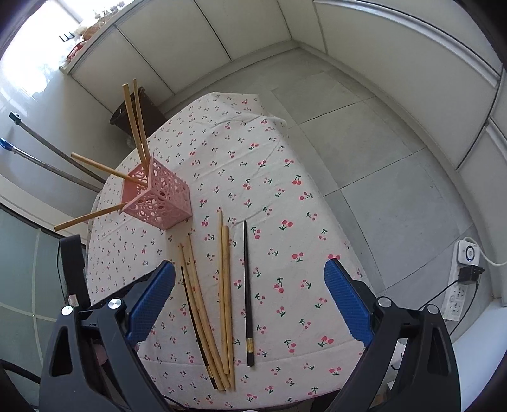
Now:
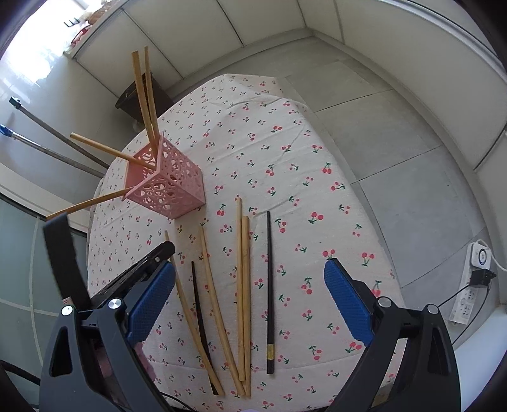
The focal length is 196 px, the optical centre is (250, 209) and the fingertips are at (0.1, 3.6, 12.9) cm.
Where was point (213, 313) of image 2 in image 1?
[199, 312]
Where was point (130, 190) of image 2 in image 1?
[126, 205]
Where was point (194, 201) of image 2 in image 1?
[182, 213]
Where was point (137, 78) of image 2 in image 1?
[128, 105]
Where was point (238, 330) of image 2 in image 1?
[221, 327]
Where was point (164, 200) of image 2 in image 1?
[156, 213]
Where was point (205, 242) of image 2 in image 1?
[191, 249]
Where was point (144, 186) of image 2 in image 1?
[138, 201]
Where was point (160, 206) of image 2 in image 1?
[152, 218]
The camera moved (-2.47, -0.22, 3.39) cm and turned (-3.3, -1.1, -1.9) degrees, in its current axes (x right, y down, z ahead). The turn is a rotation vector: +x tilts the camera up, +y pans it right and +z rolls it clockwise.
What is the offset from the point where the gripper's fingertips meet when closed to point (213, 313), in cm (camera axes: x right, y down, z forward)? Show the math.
Same point in image 1: (199, 312)
Lens distortion: too large to triangulate
Estimated depth ≈ 22.2 cm
Right of the camera ≈ -4.7 cm
Down from the camera ≈ 13.3 cm
From the fingertips = (right, down, depth) - fingertips = (-4.7, 13.3, 22.2) - (0.1, 3.6, 12.9) = (-4.8, 9.7, 9.3) cm
Would the fingertips close on that exact spot? no
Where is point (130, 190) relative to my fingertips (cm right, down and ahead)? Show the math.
Same point in image 1: (126, 205)
Lens distortion: too large to triangulate
Estimated depth ≈ 21.2 cm
Right of the camera ≈ -15.0 cm
Down from the camera ≈ -2.3 cm
From the fingertips = (right, down, depth) - fingertips = (-15.0, -2.3, 21.2) - (0.1, 3.6, 12.9) = (-15.1, -5.9, 8.3) cm
Would the fingertips close on that exact spot? no
